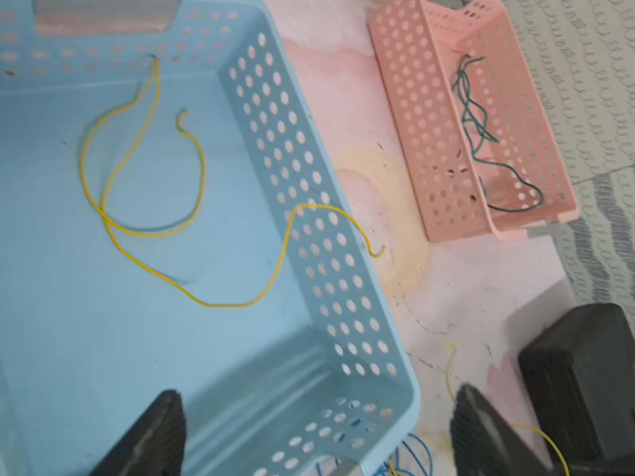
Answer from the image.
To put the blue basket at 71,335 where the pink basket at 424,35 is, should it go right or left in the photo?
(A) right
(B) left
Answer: A
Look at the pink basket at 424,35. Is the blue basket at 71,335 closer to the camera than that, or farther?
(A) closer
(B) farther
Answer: A
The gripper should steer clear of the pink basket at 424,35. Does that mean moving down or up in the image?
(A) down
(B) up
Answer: A
